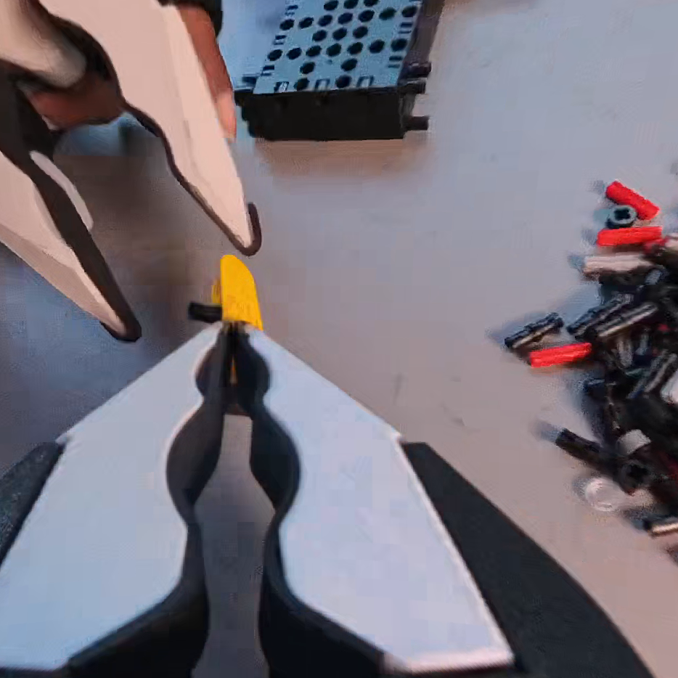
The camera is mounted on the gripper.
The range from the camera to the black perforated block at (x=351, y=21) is 9.3 in.
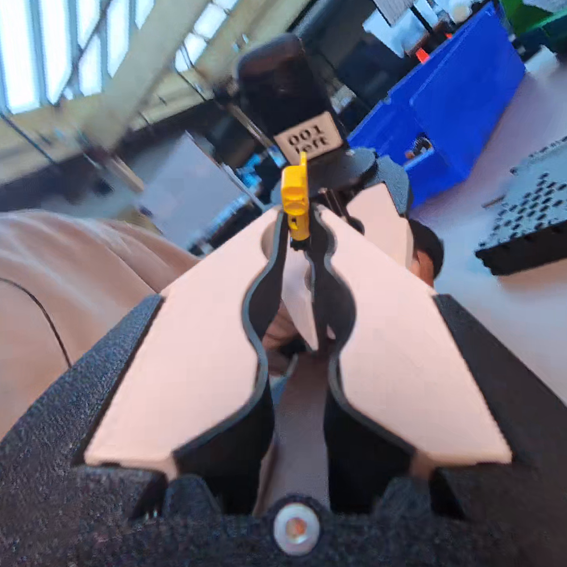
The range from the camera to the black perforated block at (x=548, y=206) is 9.5 in.
